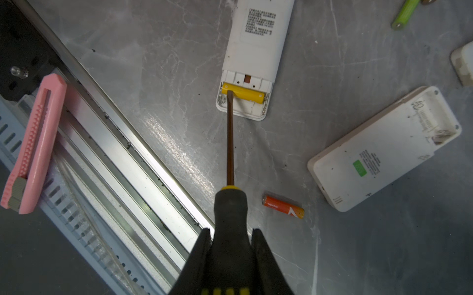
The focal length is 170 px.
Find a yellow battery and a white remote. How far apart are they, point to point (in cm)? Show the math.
Yellow battery: at (243, 96), depth ≈ 16.4 cm
White remote: at (255, 46), depth ≈ 16.0 cm
Difference in the image plane ≈ 4.5 cm
Depth difference = 16.4 - 16.0 = 0.4 cm
Straight-line distance = √(difference in the image plane² + depth difference²) = √(4.5² + 0.4²) = 4.5 cm
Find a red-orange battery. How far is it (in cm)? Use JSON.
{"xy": [282, 207], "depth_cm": 16.9}
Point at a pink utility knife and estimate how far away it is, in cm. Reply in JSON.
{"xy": [33, 142], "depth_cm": 17.2}
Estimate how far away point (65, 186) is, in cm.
18.7
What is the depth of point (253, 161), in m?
0.18
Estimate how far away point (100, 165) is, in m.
0.19
